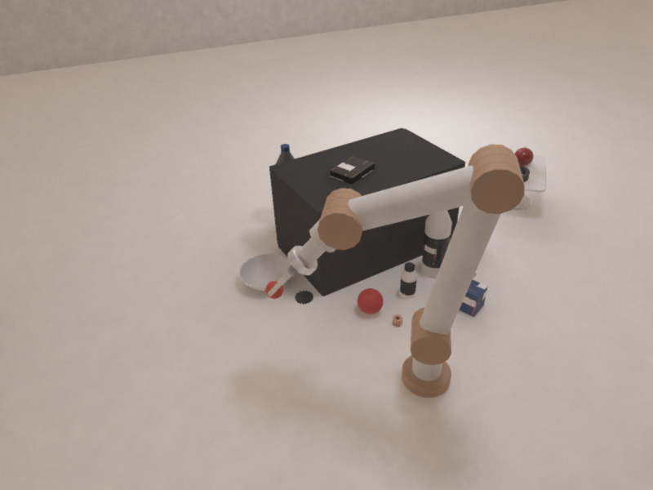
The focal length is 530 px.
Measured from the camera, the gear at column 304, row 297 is 1.58 m away.
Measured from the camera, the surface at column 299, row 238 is 1.60 m away.
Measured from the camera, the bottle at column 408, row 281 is 1.53 m away.
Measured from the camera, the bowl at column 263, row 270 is 1.70 m away.
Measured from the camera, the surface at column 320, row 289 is 1.59 m away.
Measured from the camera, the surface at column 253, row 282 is 1.65 m away.
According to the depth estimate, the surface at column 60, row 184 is 2.21 m from the camera.
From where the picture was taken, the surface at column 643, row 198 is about 1.99 m away.
